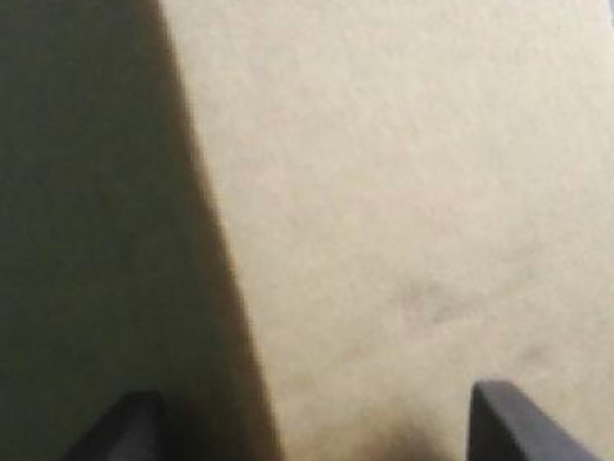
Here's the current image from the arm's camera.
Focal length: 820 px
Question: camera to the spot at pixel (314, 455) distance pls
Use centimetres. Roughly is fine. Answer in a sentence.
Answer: Seen from the camera, the spot at pixel (314, 455) lies at a depth of 11cm.

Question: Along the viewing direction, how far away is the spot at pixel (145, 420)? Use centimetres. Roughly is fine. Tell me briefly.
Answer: The depth at the spot at pixel (145, 420) is 11cm.

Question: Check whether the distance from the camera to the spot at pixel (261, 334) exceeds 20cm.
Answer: nope

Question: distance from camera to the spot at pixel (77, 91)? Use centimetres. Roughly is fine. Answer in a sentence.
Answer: The camera is separated from the spot at pixel (77, 91) by 12cm.

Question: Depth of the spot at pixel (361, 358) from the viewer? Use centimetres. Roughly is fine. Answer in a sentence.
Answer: In camera coordinates, the spot at pixel (361, 358) has a depth of 12cm.

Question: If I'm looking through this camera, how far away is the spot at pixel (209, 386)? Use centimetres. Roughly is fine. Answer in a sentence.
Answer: The distance between the lens and the spot at pixel (209, 386) is 11cm.

